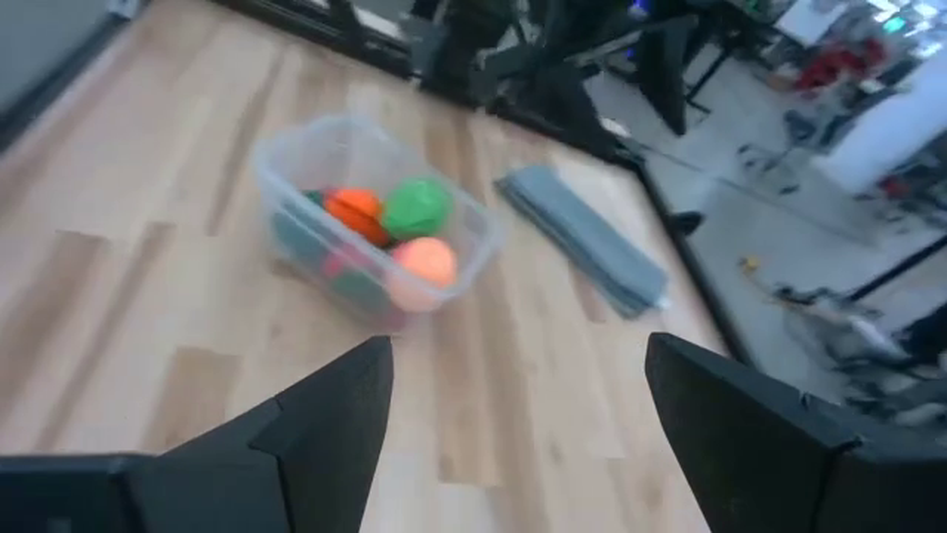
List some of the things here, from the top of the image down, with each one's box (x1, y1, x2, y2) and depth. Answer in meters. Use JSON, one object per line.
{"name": "clear plastic container", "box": [255, 115, 502, 332], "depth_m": 0.411}
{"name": "gray folded cloth", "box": [496, 166, 667, 318], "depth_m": 0.570}
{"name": "green ball", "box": [380, 178, 453, 240], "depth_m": 0.362}
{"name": "orange plastic toy", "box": [324, 188, 391, 247], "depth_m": 0.352}
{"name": "green ball", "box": [271, 212, 328, 269], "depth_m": 0.351}
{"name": "orange ball", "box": [386, 237, 457, 312], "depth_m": 0.343}
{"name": "green ball", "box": [330, 269, 388, 315], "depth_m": 0.355}

